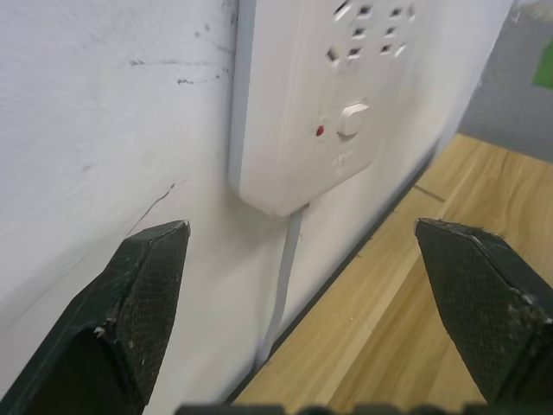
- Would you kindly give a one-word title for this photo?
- Electricity
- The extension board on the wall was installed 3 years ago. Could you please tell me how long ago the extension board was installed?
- 3 years ago
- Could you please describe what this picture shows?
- A white electrical panel with socket holes, a switch and a small red light is fixed to a scuffed wall above a wood-grain surface, with dark gripper fingers at the edges of the view.
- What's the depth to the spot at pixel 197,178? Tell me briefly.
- 0.130 m from the camera.
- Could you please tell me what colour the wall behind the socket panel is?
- The wall is white.
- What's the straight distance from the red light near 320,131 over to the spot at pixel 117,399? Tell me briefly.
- Just about 0.112 m.
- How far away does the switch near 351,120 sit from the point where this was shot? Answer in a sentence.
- I'd say 0.150 m.
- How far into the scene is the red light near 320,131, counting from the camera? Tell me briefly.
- 0.139 m from the camera.
